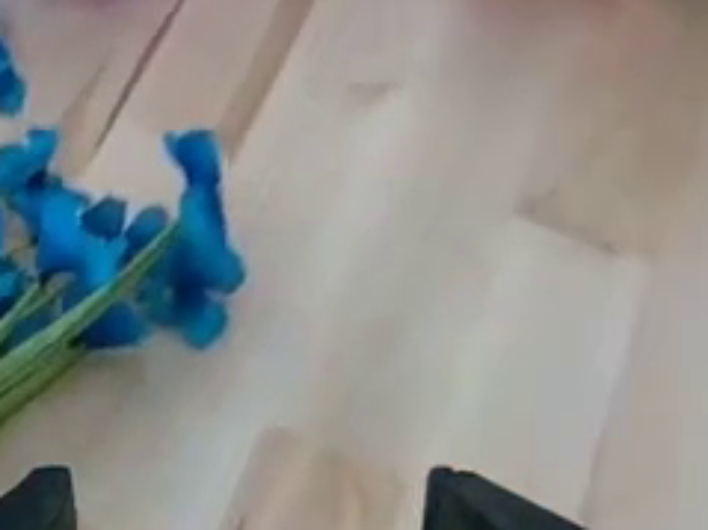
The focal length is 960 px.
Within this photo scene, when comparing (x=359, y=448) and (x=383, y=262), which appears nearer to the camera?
(x=359, y=448)

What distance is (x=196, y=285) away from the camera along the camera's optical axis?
278 mm

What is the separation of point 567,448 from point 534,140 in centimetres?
10.4

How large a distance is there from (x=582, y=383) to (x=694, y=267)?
53mm

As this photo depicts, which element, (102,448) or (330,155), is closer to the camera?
(102,448)

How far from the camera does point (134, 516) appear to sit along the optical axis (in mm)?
253

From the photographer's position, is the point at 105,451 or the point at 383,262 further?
the point at 383,262

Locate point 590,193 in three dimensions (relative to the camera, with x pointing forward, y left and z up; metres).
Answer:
(0.319, -0.071, 0.021)

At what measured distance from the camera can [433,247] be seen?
1.000 feet

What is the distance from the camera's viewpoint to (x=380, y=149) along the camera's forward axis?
1.053 ft

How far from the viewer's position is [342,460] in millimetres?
268

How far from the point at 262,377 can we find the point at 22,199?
0.086 metres

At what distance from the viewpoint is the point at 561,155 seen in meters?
0.325

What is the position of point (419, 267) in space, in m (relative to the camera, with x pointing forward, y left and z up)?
(0.301, -0.018, -0.001)

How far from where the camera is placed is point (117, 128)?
316 mm

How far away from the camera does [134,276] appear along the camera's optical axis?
0.245m

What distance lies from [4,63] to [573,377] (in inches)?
7.00
